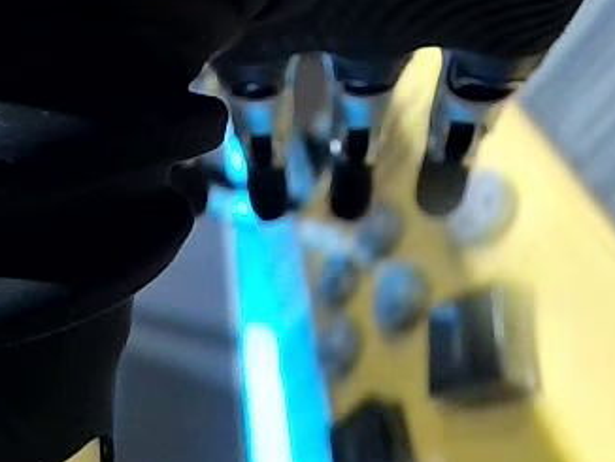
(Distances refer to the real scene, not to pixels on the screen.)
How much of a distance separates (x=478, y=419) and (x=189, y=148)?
0.556m

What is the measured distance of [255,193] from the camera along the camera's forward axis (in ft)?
0.564

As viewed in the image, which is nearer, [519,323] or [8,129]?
[8,129]

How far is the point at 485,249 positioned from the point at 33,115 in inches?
24.61

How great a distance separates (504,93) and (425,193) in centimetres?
4.4

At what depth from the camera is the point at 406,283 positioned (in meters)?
0.723

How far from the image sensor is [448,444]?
57.5 cm

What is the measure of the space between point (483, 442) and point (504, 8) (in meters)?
0.535

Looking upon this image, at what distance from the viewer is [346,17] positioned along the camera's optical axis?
87 millimetres

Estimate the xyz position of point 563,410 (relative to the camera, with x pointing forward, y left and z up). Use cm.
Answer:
(49.4, -21.9, -15.5)

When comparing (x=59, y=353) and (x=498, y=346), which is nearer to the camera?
(x=59, y=353)

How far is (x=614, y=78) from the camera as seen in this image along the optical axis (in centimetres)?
83.8

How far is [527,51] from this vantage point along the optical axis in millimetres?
102

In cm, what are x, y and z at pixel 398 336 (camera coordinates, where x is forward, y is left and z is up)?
(69.9, -11.3, -13.0)

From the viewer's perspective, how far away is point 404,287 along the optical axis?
0.721 m

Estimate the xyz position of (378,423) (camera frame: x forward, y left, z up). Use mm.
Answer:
(671, -85, -229)

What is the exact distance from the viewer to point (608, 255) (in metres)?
0.518

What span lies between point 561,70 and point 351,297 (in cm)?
48.6

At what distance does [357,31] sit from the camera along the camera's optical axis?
90 mm

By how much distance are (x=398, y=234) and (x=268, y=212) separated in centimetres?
60.9
